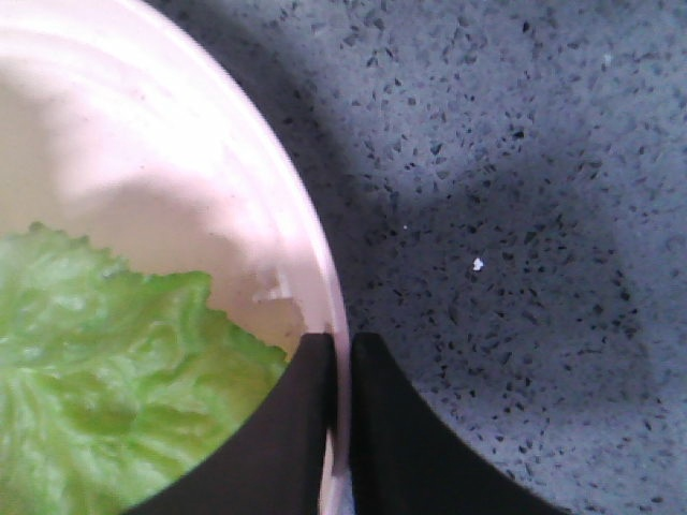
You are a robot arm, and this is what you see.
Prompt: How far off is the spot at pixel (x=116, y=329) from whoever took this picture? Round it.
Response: Approximately 0.12 m

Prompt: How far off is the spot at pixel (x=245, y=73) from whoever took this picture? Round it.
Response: Approximately 0.14 m

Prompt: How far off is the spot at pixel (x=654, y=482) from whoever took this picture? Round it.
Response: Approximately 0.14 m

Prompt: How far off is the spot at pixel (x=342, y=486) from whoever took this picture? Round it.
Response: Approximately 0.12 m

